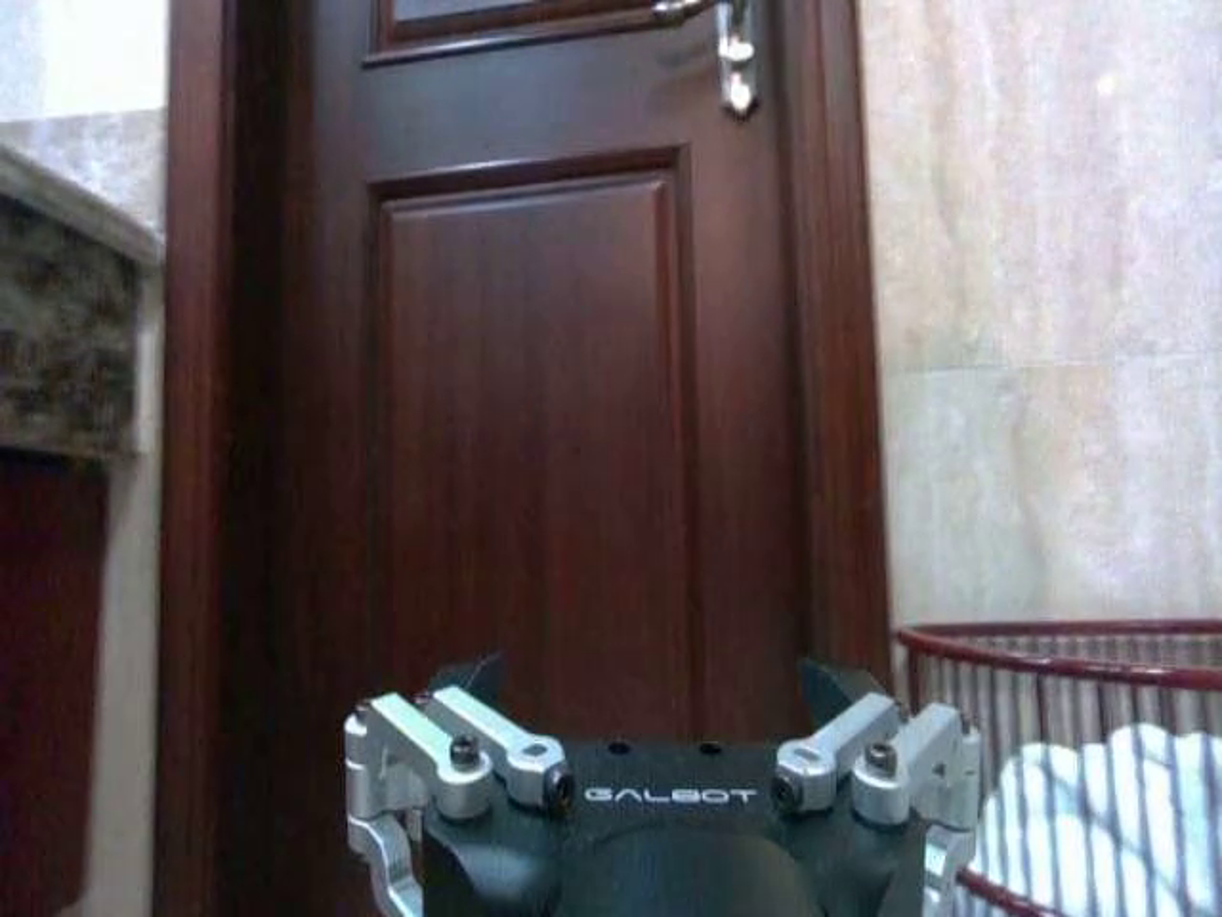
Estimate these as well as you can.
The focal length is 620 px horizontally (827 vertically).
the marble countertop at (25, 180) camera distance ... 58.6 centimetres
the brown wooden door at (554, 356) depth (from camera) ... 80.8 centimetres
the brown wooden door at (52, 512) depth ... 68.4 centimetres
